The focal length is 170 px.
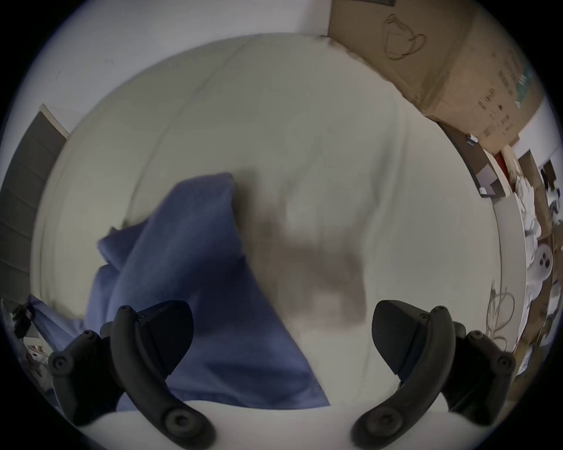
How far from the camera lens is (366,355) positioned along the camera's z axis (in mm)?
70

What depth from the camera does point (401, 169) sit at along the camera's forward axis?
106mm

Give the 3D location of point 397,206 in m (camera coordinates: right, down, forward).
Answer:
(0.080, -0.013, 0.097)

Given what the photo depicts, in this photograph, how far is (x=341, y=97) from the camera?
0.131m

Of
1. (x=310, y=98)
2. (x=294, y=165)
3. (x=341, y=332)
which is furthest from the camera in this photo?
(x=310, y=98)

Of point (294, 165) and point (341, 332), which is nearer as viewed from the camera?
point (341, 332)

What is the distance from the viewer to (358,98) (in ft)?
0.436

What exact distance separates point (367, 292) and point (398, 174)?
3.58 inches

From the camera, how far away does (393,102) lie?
0.138 m

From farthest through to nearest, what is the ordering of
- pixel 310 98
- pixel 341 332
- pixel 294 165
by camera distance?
1. pixel 310 98
2. pixel 294 165
3. pixel 341 332

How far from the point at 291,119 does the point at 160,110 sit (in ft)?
0.514

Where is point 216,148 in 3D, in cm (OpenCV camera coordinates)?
(-4.7, -5.5, 10.7)

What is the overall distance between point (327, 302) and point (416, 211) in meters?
0.092

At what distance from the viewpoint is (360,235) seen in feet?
0.296

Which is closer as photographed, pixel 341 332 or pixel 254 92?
pixel 341 332

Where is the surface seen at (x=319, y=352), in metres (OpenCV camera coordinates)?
(0.020, 0.068, 0.071)

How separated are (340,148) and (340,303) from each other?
103mm

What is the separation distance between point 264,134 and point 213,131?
42 millimetres

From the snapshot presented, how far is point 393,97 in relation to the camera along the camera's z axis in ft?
0.469

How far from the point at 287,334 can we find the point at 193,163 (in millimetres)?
124

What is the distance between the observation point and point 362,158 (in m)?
0.107

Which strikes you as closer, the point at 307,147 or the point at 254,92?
the point at 307,147

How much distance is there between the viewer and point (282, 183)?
0.099 metres
